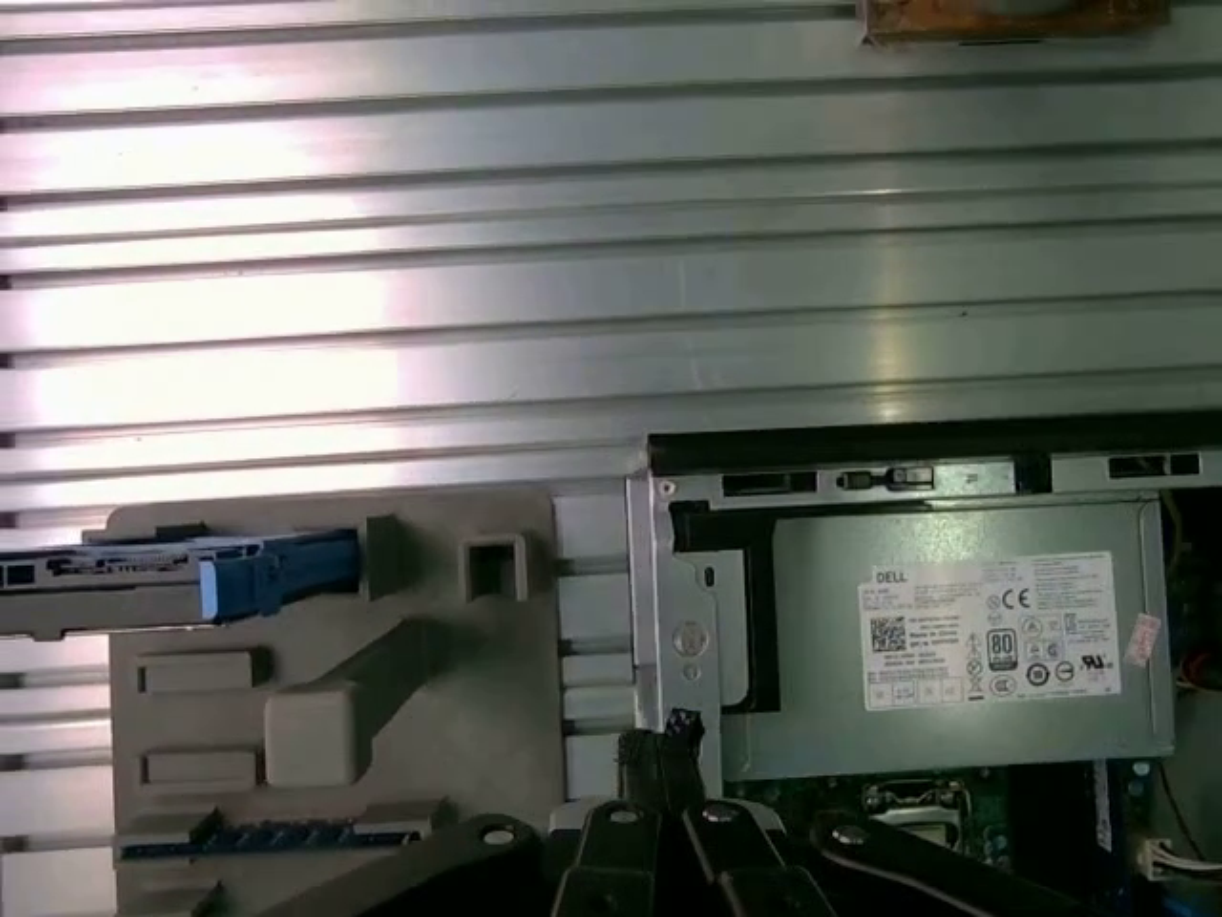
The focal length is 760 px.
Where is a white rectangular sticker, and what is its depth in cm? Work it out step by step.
Position in the image: (1020, 629)
Edge pixels: (863, 639), (1115, 622)
Apparent size = √((1115 − 863)² + (639 − 622)²) = 253 px
Actual size ≈ 7.6 cm
Depth = focal length × actual size ÷ apparent size = 760 × 7.6 ÷ 253 = 22.8 cm
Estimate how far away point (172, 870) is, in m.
0.355
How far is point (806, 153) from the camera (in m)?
0.383
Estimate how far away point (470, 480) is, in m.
0.376
